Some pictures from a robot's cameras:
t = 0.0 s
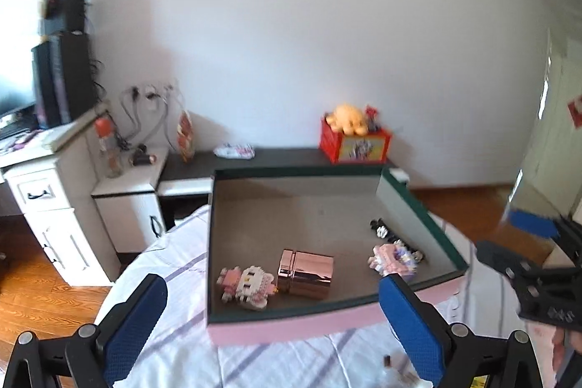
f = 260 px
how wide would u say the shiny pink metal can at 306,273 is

5.1 centimetres

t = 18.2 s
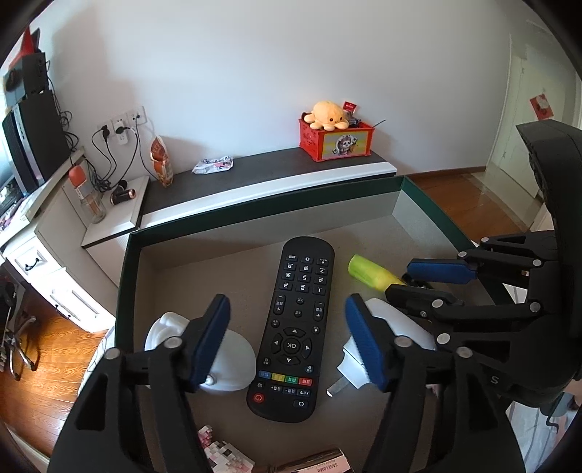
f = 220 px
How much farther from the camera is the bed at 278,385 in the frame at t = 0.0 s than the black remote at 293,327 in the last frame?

3.3 centimetres

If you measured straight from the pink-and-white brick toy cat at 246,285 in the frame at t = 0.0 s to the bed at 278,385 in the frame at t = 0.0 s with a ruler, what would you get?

10.2 centimetres

